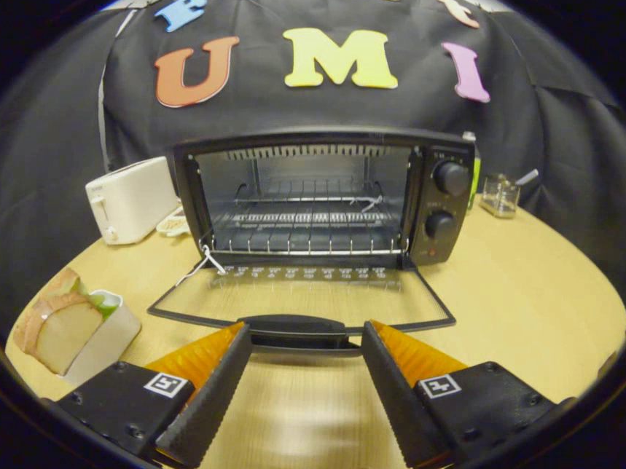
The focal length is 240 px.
the door handle camera distance: 15 cm
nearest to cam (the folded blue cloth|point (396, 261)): Not in this picture
point (312, 330) depth from viewpoint: 14 cm
far object point (455, 128) vs the toaster oven near (323, 194): Point (455, 128)
distance from camera to point (275, 148): 22 cm
pixel of the white toaster: (130, 200)
